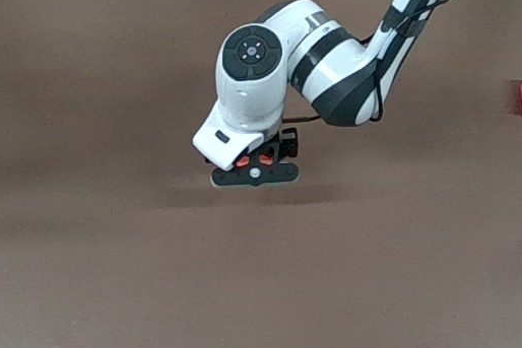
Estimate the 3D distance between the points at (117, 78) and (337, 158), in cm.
41.4
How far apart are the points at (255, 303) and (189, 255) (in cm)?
13.1
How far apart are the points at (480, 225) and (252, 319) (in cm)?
39.9
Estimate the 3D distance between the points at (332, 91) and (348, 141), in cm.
36.4
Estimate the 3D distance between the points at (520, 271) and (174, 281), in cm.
55.0
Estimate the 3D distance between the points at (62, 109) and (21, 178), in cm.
13.9
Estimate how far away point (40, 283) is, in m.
1.068
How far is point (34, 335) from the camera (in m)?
1.038
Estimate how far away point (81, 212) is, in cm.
110.8
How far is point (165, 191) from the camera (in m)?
1.119
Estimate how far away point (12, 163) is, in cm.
114.1
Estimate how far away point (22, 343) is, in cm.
103.4
